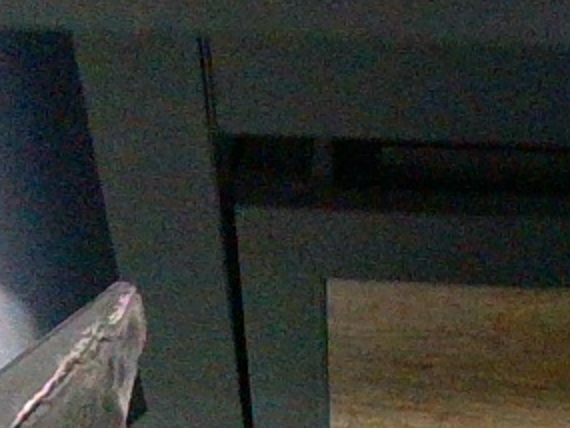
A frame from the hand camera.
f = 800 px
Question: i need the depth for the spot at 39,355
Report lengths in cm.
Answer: 8.8 centimeters

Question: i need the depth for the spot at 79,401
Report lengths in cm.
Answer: 8.9 centimeters

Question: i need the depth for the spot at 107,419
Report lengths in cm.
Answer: 9.6 centimeters

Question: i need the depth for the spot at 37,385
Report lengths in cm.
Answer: 8.4 centimeters

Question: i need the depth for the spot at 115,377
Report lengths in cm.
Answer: 9.7 centimeters

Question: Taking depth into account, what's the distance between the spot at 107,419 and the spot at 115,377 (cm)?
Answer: 0.5 centimeters

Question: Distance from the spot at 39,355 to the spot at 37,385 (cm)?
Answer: 0.5 centimeters

